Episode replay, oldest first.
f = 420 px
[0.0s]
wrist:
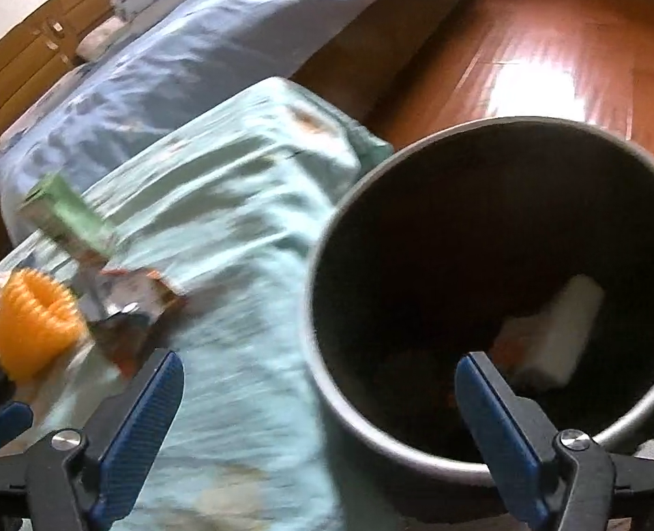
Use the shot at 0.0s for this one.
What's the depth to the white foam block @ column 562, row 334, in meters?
0.249
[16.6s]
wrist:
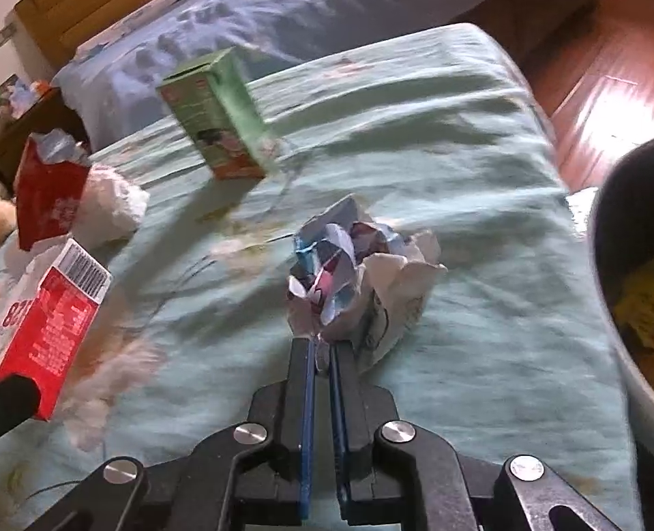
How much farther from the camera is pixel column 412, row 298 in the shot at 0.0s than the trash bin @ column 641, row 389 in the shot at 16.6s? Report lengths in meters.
0.171
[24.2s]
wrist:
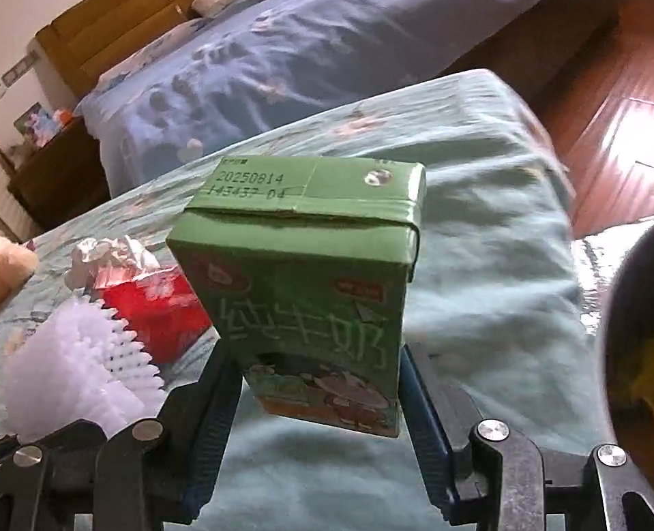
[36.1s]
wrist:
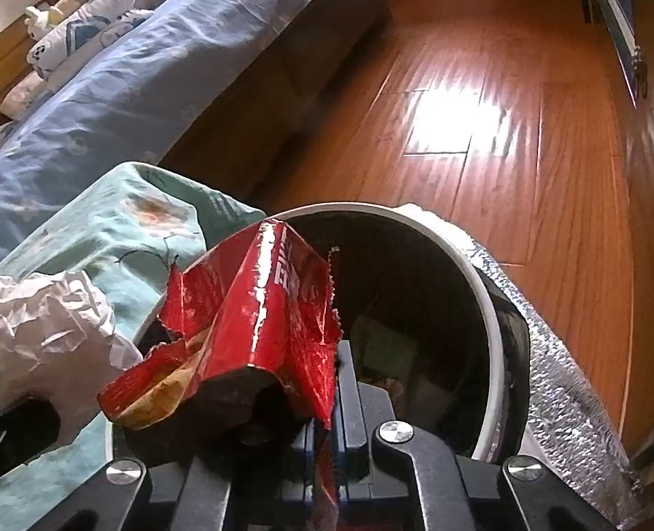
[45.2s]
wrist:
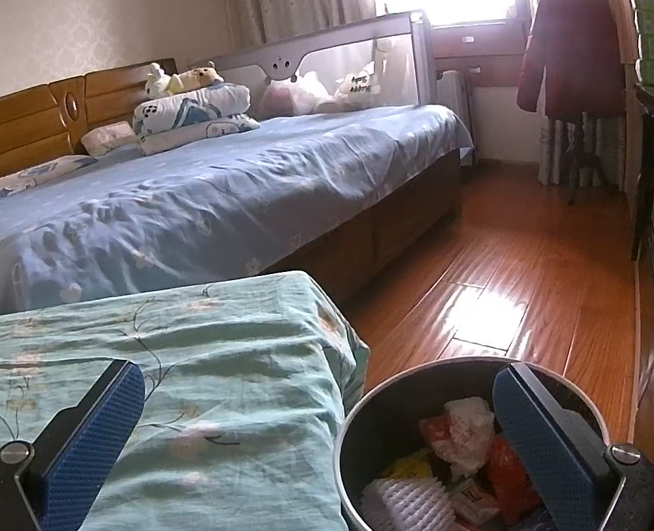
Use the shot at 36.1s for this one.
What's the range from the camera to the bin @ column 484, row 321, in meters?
0.148
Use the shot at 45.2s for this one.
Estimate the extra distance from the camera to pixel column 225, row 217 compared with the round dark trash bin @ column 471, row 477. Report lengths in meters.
0.505
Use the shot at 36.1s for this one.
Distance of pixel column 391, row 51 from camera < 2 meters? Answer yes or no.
Yes.
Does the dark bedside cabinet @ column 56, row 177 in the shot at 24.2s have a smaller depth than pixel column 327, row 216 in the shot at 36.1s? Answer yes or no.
No.
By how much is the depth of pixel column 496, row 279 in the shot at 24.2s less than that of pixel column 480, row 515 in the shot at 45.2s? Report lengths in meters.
0.113
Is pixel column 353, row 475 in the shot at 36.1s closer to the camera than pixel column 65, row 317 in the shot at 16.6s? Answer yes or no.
Yes.
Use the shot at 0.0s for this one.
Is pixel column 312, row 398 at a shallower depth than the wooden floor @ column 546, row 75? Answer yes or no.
Yes.
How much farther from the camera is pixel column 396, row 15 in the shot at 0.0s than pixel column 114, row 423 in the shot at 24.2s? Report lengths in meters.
0.902
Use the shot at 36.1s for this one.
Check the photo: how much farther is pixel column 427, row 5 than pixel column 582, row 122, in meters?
0.731
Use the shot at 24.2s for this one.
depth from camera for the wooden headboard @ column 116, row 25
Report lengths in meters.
1.853
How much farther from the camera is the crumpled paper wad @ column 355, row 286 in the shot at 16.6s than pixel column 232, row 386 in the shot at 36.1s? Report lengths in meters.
0.050
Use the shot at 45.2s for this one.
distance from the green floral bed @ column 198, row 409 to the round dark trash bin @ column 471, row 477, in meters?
0.233
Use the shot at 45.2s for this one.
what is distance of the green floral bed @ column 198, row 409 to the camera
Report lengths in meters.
0.312
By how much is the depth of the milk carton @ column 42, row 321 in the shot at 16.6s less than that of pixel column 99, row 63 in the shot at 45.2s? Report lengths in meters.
2.082
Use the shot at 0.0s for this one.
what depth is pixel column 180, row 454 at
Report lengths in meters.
0.169
